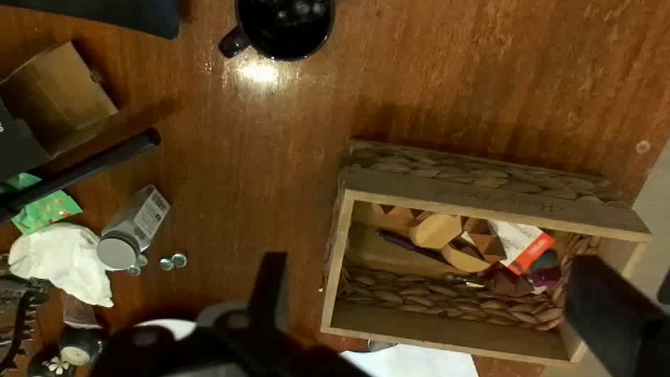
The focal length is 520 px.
The surface at (320, 1) lies at roughly 49.7 cm from the camera.
The depth of the surface at (129, 271) is 71.1 cm.
The estimated distance from the surface at (10, 168) to the surface at (121, 228) is 13.4 cm.
The estimated depth of the surface at (373, 169) from the camera is 55.1 cm.
Measured from the camera, the surface at (261, 110) is 58.0 cm away.
The picture puts the surface at (32, 150) at a depth of 54.3 cm.
